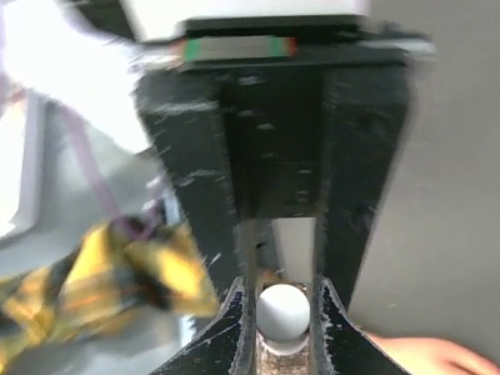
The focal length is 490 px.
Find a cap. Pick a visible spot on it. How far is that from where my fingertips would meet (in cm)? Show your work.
Where the fingertips would meet: pixel (288, 288), depth: about 14.9 cm
Cap: pixel (283, 311), depth: about 13.2 cm
Forward = object depth - fingertip depth = 13.2 - 14.9 = -1.7 cm
Right of the fingertips: about -0.1 cm
Down from the fingertips: about 0.4 cm
Distance = sqrt(forward^2 + right^2 + down^2) = sqrt((-1.7)^2 + (-0.1)^2 + 0.4^2) = 1.7 cm
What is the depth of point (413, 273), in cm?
48.1
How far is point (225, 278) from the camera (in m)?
0.157
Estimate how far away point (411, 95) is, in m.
0.121
